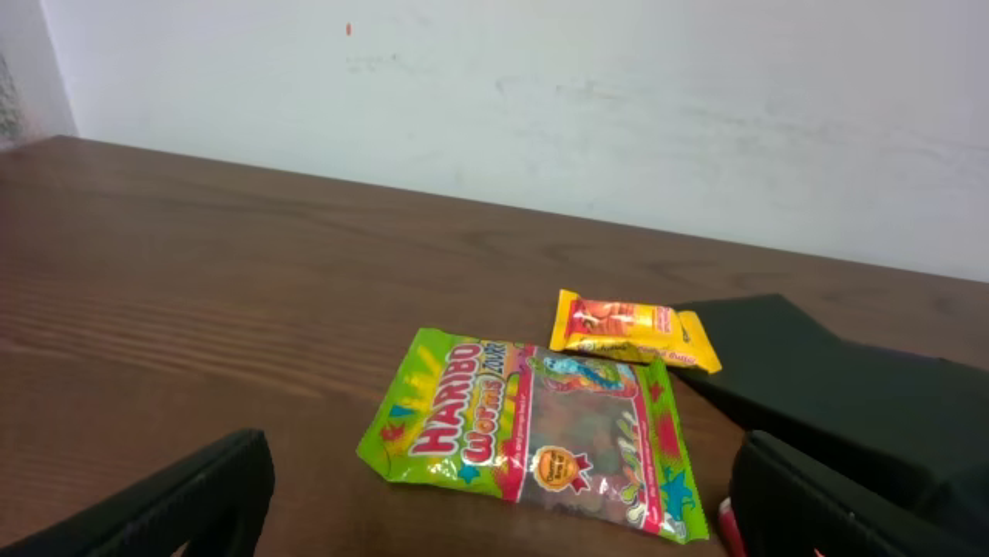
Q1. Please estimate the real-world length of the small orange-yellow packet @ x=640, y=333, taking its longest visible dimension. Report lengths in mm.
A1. around 121 millimeters

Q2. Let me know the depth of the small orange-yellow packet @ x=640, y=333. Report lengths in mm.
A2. around 378 millimeters

